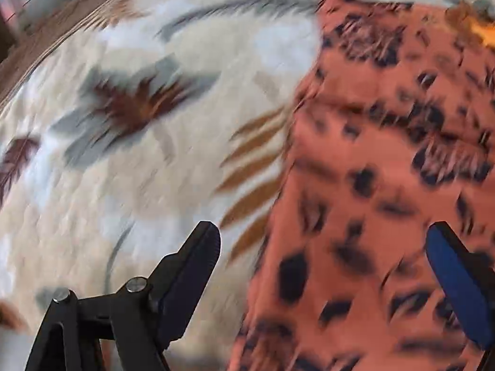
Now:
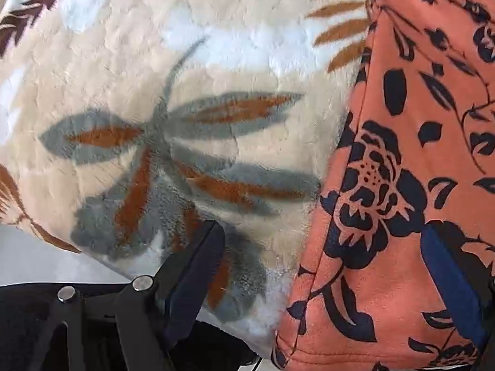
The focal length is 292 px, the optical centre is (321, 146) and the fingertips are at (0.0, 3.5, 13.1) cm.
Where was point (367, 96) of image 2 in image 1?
[261, 292]
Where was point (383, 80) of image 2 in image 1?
[278, 270]
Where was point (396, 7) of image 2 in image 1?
[313, 155]
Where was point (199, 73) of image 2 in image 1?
[128, 265]
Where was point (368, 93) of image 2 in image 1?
[261, 288]
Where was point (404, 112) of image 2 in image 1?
[303, 299]
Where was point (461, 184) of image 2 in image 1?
[370, 356]
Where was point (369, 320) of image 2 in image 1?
out of view
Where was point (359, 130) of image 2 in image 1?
[251, 328]
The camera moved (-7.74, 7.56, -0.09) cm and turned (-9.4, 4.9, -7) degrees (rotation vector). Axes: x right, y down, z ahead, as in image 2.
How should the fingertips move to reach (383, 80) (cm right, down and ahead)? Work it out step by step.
Match in image 1: (278, 270)
Lens distortion: small
With the camera's turn undone = (278, 270) rotated by (9.4, -4.9, 7) degrees = (244, 211)
Shift in x = 244 - 383 = -139 px
Pixels from centre = 244 - 321 = -77 px
Depth = (focal length * move right - pixels from centre * move ahead) / shift = (292 * (-7.74) - (-77) * (-0.09)) / (-139) = (-2260.08 - 6.93) / (-139) = -2267.01 / (-139) = 16.3 cm
Right of the camera: about 3.6 cm
Down from the camera: about -3.8 cm
Offset = (right, down, depth) - fingertips = (3.6, -3.8, 16.3) - (0.0, 3.5, 13.1) = (3.6, -7.3, 3.2) cm
Between the fingers? no
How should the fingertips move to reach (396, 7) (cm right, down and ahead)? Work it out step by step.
Match in image 1: (313, 155)
Lens distortion: too large to triangulate
Depth by eye: about 19.6 cm
Right of the camera: about 5.7 cm
Down from the camera: about -10.4 cm
Offset = (right, down, depth) - fingertips = (5.7, -10.4, 19.6) - (0.0, 3.5, 13.1) = (5.7, -13.9, 6.5) cm
Between the fingers? no
